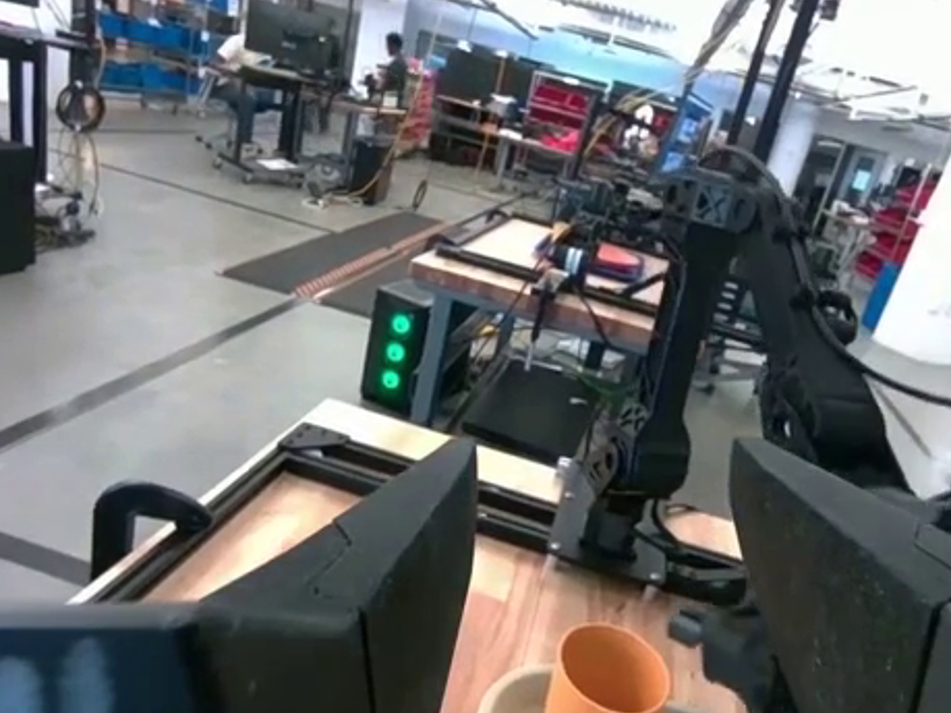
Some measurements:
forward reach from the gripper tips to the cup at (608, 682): 10 in
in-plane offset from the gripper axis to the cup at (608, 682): right: 1 in, down: 13 in
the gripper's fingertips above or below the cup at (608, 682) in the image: above
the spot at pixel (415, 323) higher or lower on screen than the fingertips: higher
